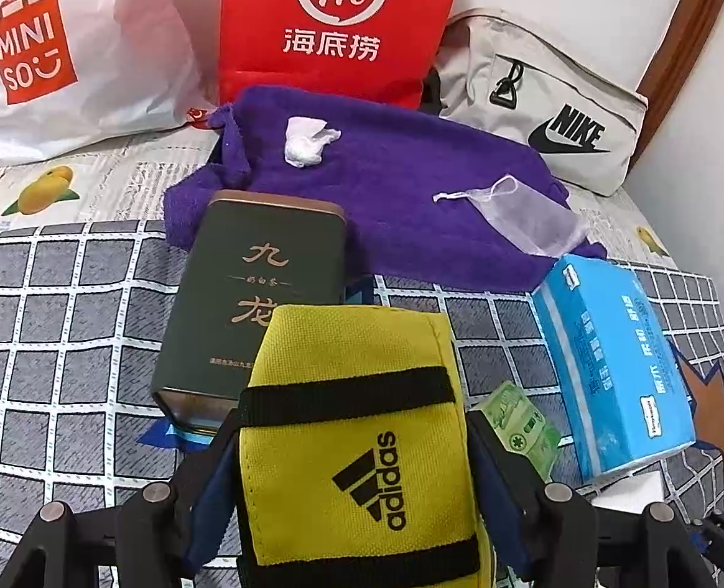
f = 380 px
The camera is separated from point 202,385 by 0.135m.
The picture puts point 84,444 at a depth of 0.151m.
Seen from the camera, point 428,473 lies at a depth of 0.087m.
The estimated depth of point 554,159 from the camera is 0.425m.
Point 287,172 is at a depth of 0.311m.
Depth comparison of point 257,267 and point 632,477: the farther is point 632,477.
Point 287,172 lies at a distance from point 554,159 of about 0.337m.
